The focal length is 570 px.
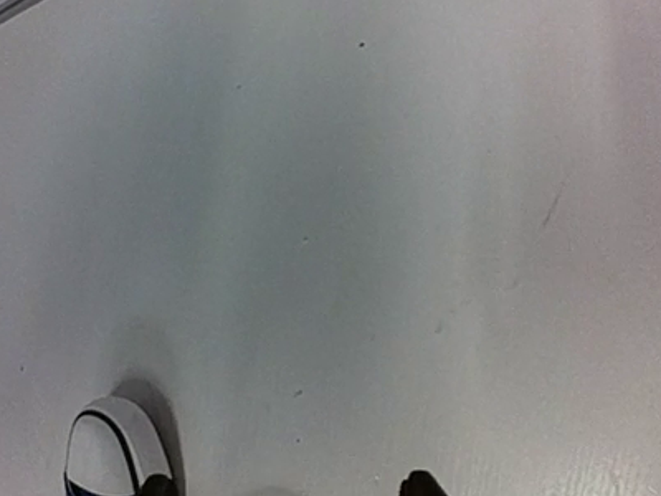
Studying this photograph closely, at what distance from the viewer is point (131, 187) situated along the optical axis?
0.376 metres

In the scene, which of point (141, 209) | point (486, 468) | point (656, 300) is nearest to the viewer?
point (656, 300)

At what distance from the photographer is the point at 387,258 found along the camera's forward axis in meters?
0.267

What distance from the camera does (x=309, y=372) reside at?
27.9cm

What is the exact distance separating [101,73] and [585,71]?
1.195ft

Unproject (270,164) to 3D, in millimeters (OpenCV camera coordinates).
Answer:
(-33, -46, 313)

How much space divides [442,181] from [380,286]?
0.057 metres

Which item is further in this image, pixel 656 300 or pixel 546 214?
pixel 546 214

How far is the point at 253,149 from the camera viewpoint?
32.1 centimetres

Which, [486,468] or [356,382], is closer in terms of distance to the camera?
[486,468]

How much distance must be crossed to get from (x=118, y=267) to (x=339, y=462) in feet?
0.671

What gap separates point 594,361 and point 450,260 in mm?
78

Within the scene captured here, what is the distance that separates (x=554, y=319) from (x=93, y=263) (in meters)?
0.310

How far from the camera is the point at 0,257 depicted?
471mm

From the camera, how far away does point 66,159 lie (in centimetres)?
42.9

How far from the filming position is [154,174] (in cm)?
36.4

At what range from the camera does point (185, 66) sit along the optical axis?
365mm

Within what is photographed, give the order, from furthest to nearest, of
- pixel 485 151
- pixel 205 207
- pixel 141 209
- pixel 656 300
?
pixel 141 209 > pixel 205 207 > pixel 485 151 > pixel 656 300

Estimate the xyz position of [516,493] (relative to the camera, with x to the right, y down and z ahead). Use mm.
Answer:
(79, 104, 218)

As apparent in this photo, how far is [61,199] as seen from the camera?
1.389 feet

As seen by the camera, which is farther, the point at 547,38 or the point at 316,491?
the point at 316,491

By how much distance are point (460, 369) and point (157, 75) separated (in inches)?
11.32

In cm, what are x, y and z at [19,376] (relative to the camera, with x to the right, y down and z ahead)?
(-26.2, 11.3, 42.6)
